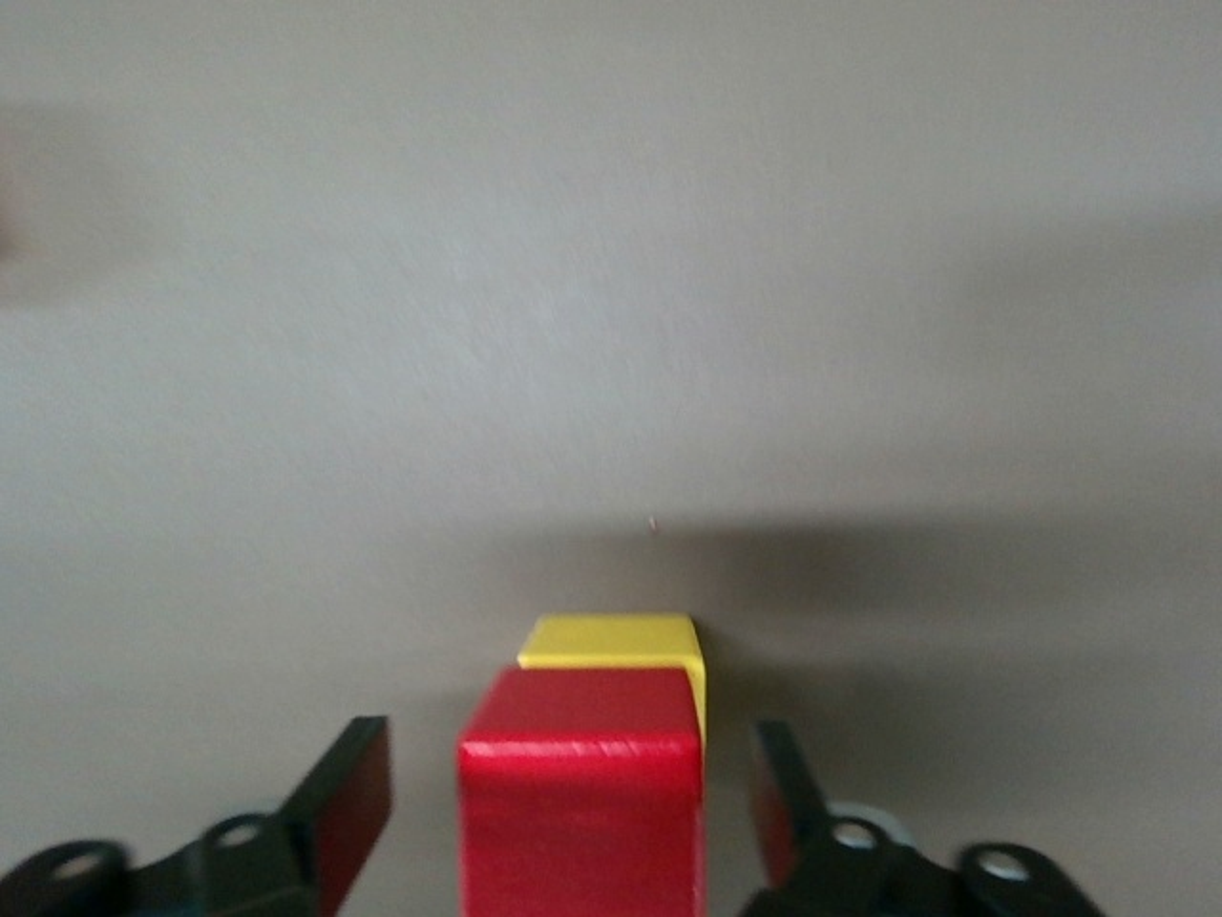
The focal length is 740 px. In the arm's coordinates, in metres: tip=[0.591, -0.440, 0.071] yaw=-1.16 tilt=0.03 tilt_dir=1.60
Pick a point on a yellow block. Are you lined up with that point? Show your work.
Yellow block: at (566, 640)
Where the gripper would land: (570, 746)
Gap right in the image ≈ -0.007 m
Gap up in the image ≈ 0.007 m
Image right, in the arm's axes = (cos(yaw), sin(yaw)) = (cos(-1.16), sin(-1.16)) = (0.399, -0.917)
Image up, in the arm's axes = (-sin(yaw), cos(yaw)) = (0.917, 0.399)
Move = gap right × image right + gap up × image up = -0.007 × (0.399, -0.917) + 0.007 × (0.917, 0.399) = (0.004, 0.009) m
New position = tip + move = (0.591, -0.440) + (0.004, 0.009) = (0.595, -0.431) m
Distance to move = √(0.004² + 0.009²) = 0.010 m
Lined up (within 0.02 m)? 0.010 < 0.02, so yes
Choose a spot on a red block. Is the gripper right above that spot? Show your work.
Red block: at (579, 759)
Where the gripper would land: (570, 746)
Gap right in the image ≈ 0.003 m
Gap up in the image ≈ 0.003 m
Image right, in the arm's axes = (cos(yaw), sin(yaw)) = (cos(-1.16), sin(-1.16)) = (0.399, -0.917)
Image up, in the arm's axes = (-sin(yaw), cos(yaw)) = (0.917, 0.399)
Move = gap right × image right + gap up × image up = 0.003 × (0.399, -0.917) + 0.003 × (0.917, 0.399) = (0.004, -0.002) m
New position = tip + move = (0.591, -0.440) + (0.004, -0.002) = (0.595, -0.442) m
Distance to move = √(0.004² + (-0.002)²) = 0.004 m
Lined up (within 0.02 m)? 0.004 < 0.02, so yes
